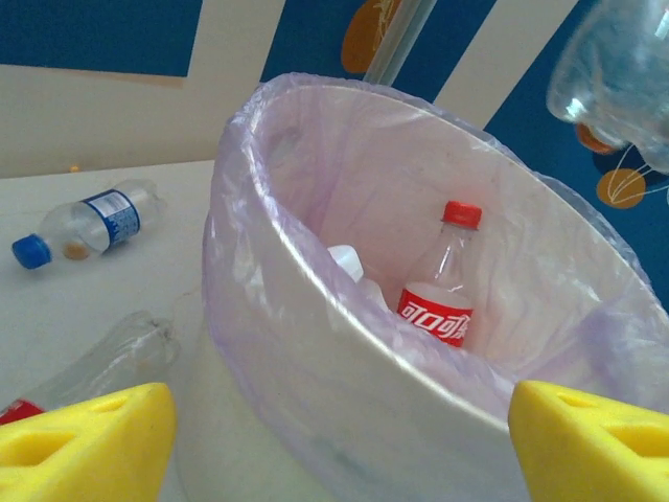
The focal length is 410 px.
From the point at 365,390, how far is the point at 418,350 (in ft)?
0.075

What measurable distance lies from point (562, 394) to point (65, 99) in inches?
22.79

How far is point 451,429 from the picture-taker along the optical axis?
13.0 centimetres

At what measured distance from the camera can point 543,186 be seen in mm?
311

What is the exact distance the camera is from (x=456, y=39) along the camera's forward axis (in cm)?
72.0

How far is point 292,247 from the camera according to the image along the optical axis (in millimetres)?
145

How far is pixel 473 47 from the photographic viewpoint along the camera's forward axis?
705 millimetres

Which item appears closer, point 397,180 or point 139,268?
point 397,180

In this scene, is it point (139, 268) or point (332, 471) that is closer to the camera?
point (332, 471)

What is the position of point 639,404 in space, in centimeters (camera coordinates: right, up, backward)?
(14.7, -7.4, -19.7)

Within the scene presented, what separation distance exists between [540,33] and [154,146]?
0.620 meters

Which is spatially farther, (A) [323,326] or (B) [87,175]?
(B) [87,175]

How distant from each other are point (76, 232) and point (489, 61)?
0.669m

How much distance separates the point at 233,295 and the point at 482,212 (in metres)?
0.244

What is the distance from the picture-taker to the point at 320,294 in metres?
0.137

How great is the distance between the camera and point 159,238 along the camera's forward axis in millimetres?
512

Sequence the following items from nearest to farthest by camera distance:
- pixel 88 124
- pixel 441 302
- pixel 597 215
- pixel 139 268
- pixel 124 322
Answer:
pixel 597 215 → pixel 441 302 → pixel 124 322 → pixel 139 268 → pixel 88 124

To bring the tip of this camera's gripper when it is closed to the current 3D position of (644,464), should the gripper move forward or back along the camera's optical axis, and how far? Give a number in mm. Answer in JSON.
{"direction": "back", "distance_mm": 36}

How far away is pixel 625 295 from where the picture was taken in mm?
258

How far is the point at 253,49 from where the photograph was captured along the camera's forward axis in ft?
1.965

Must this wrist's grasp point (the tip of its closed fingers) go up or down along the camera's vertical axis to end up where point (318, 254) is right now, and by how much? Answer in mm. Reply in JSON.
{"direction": "up", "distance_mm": 33}

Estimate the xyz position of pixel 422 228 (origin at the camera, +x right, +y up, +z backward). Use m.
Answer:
(0.077, 0.019, -0.364)

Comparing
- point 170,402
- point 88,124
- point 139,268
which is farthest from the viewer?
point 88,124

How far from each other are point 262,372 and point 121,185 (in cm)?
38.9

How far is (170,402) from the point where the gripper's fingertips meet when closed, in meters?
0.040

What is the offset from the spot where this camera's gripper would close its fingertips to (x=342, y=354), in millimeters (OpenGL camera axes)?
(1, 0, -43)

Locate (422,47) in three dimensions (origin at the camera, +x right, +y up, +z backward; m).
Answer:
(0.164, 0.378, -0.762)
